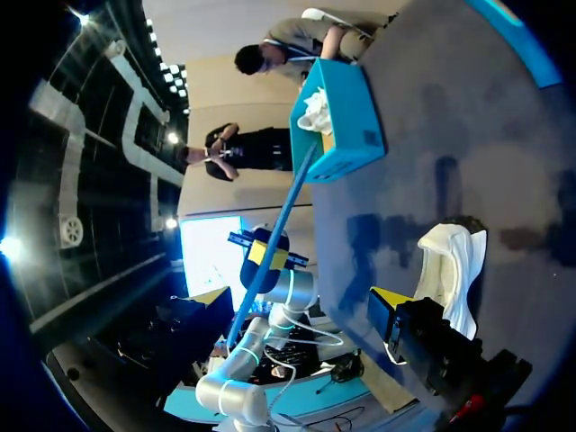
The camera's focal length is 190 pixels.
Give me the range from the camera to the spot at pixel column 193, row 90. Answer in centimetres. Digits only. 167.1
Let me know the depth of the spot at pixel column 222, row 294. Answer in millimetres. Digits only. 97
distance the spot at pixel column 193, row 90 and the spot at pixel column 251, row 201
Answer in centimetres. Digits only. 167.5
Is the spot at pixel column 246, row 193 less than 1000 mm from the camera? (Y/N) N
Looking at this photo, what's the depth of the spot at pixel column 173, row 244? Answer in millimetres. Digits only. 4290
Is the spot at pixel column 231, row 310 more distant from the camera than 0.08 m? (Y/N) Y
